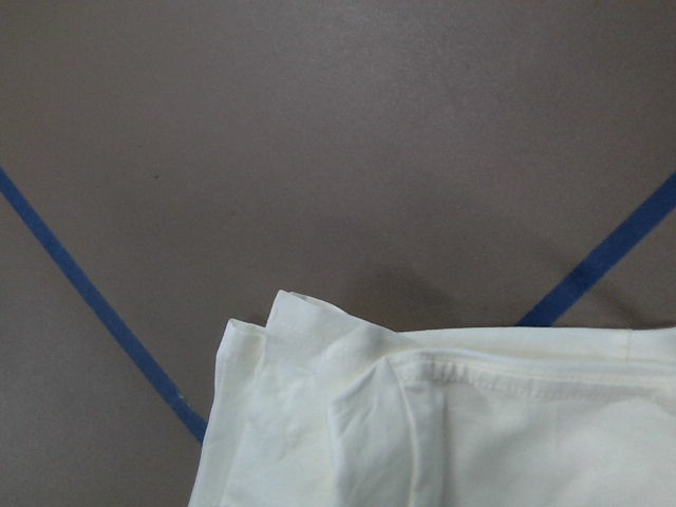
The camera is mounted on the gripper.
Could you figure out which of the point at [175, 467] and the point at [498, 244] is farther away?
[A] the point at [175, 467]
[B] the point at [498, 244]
[A] the point at [175, 467]
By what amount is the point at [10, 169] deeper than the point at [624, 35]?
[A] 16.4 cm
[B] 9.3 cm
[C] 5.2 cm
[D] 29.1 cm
[B] 9.3 cm
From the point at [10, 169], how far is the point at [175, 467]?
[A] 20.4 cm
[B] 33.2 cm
[A] 20.4 cm
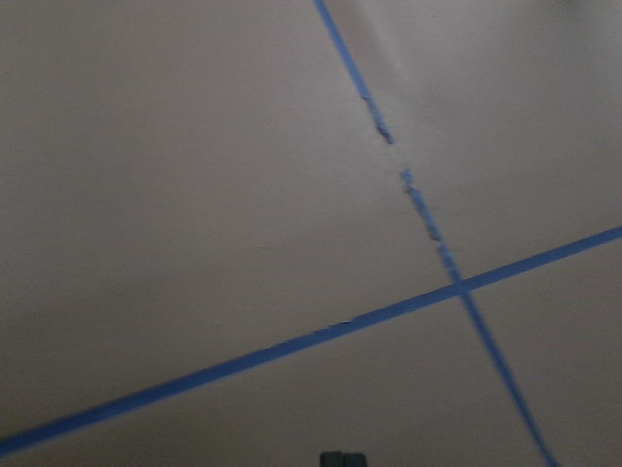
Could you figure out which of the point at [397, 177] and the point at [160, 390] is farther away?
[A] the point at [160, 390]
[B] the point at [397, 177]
[B] the point at [397, 177]
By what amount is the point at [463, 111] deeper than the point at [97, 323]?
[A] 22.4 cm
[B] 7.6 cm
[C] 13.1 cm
[C] 13.1 cm
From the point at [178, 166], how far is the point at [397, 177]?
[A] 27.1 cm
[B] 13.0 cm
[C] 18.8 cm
[C] 18.8 cm
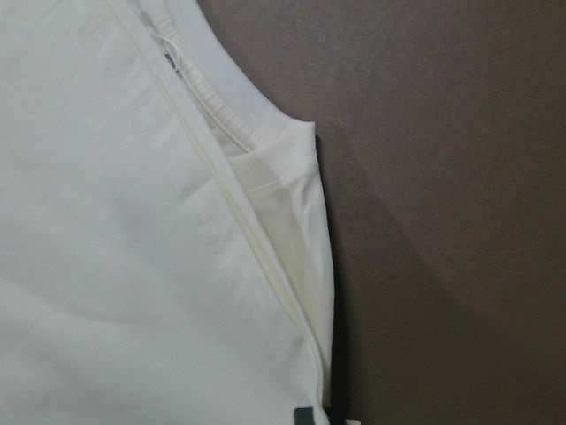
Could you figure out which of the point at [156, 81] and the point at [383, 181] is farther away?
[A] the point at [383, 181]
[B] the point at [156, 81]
[B] the point at [156, 81]
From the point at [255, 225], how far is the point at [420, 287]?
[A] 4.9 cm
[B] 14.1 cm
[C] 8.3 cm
[C] 8.3 cm
